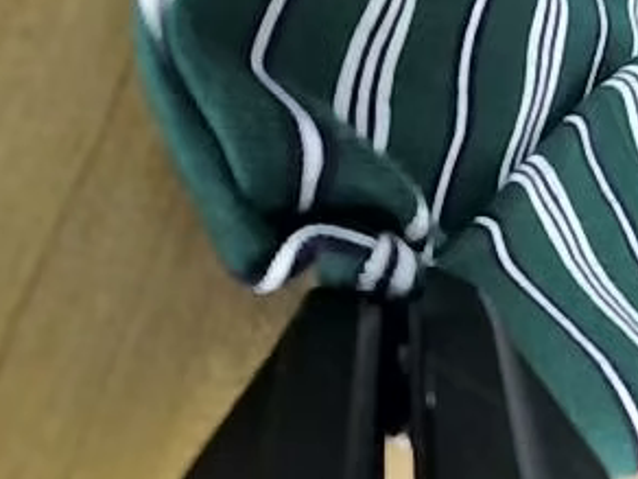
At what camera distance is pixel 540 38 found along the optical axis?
0.508ft

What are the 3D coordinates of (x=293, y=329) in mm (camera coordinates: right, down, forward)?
(-3, 11, 79)

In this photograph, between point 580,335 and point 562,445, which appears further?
point 580,335

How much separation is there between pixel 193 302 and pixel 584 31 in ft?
0.398

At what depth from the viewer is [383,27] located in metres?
0.130

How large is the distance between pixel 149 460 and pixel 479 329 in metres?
0.059

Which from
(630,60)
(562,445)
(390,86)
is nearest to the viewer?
(562,445)

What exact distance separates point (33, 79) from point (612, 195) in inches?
4.92

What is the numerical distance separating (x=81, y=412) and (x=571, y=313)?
0.098m

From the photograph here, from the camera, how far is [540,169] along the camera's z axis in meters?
0.146

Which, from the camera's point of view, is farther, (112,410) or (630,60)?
(630,60)

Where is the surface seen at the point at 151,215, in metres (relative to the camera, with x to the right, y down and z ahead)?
(-0.027, -0.004, 0.108)

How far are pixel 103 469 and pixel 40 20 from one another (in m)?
0.069

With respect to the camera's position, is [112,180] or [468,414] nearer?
[468,414]

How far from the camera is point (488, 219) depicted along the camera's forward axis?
0.438 feet

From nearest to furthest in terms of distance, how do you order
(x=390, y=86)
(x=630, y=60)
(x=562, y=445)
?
(x=562, y=445)
(x=390, y=86)
(x=630, y=60)

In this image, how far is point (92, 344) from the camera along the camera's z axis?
10.2 cm

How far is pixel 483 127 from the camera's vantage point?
142 millimetres

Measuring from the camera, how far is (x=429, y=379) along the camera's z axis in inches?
2.76

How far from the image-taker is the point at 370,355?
0.075m

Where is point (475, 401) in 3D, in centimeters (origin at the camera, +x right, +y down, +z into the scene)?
(1.6, 1.7, 6.8)

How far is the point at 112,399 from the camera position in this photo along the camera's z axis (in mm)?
103
